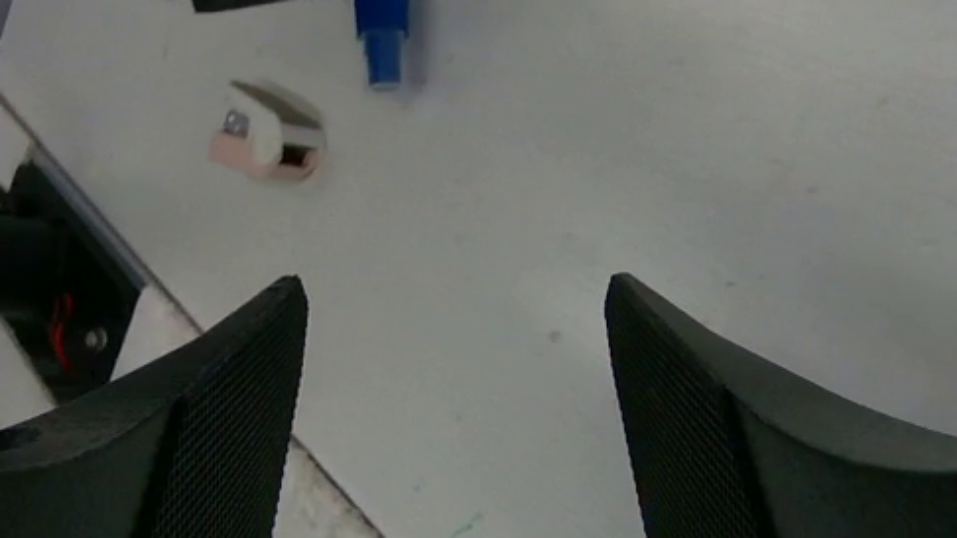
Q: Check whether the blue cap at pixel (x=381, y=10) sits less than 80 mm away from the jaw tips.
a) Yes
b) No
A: b
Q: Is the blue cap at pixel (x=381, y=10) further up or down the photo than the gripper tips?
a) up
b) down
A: a
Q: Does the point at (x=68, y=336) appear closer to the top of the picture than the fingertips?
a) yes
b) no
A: b
